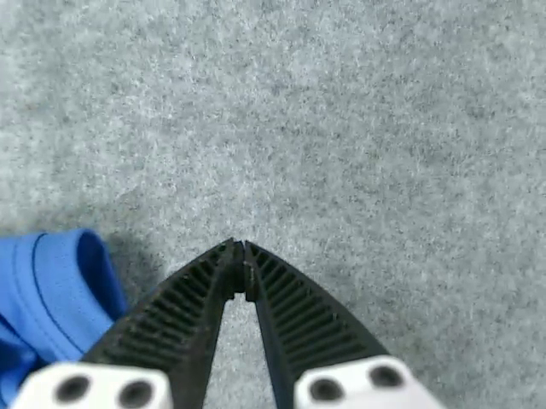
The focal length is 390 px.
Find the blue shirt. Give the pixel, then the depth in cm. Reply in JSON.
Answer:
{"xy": [51, 290], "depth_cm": 14.6}

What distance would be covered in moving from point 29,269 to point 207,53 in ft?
0.372

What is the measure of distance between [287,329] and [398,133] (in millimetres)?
121

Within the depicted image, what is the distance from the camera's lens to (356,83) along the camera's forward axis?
0.585ft

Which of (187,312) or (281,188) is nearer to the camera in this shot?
(187,312)

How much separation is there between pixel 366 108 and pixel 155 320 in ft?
0.436

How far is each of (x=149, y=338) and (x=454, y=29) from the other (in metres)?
0.185

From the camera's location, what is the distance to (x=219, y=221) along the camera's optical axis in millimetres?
174

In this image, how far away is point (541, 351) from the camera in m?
0.189

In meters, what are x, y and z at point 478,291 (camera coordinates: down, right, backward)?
(0.044, 0.100, -0.186)

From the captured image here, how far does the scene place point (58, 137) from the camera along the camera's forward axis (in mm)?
166

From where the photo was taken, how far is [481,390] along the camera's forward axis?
18.7 cm

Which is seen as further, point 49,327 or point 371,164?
point 371,164

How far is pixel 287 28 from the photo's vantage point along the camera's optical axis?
0.175 metres

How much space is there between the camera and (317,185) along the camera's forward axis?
0.583 feet

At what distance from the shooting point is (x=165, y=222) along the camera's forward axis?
6.76 inches

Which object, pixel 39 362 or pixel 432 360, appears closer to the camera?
pixel 39 362

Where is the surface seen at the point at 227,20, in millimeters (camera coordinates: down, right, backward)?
(-79, -18, -172)
